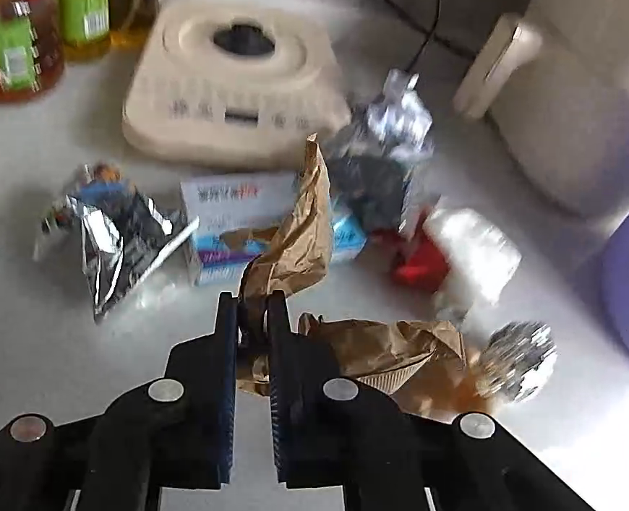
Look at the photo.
The depth gap between the point at <491, 237> and the farther point at <547, 248> is ten centimetres.
The depth gap between the point at <252, 136> and the farther point at <450, 165> is nine centimetres.
The depth gap between the point at <170, 283> and the farther point at <348, 280> is four centimetres.
The z-distance from the camera to the point at <572, 431> is twenty-six centimetres.
